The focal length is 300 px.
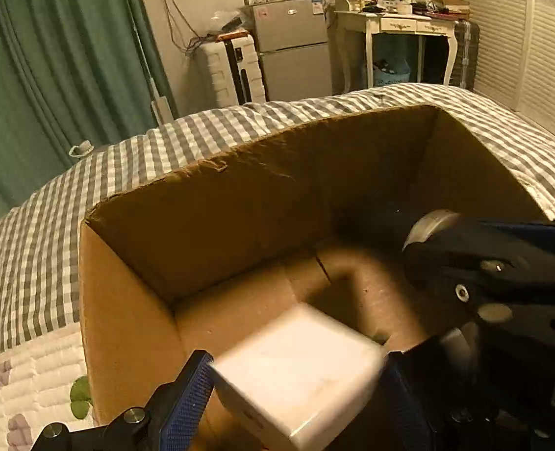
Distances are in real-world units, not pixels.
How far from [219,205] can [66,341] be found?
17.8 centimetres

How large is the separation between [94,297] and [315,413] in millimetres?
99

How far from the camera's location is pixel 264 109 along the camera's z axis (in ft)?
1.288

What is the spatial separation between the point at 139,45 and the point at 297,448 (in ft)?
7.008

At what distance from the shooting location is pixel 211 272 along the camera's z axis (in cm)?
20.1

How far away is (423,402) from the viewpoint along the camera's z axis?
2.70 inches

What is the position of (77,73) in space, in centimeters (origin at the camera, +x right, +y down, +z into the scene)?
(-129.0, -105.4, 146.8)

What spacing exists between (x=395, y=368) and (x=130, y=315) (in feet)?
0.404

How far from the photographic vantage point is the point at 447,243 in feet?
0.311

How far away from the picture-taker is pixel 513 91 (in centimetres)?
155.8

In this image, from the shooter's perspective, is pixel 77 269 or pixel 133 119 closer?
pixel 77 269

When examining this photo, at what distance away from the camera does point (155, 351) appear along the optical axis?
142 millimetres

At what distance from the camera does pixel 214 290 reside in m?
0.212

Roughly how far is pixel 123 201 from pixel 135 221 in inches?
0.56

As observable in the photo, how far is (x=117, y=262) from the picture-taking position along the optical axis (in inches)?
5.68

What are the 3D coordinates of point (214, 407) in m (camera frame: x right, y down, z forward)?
(-0.041, 0.110, 0.159)

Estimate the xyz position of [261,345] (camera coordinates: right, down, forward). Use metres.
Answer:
(-0.006, 0.039, 0.092)

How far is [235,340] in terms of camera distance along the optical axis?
0.622ft

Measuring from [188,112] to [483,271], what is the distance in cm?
214.7

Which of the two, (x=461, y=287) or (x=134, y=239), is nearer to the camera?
(x=461, y=287)

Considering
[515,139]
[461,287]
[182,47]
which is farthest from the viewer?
[182,47]

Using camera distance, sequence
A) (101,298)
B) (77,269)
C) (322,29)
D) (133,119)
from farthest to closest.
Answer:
(133,119) > (322,29) > (77,269) > (101,298)

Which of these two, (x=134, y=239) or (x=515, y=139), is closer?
(x=134, y=239)
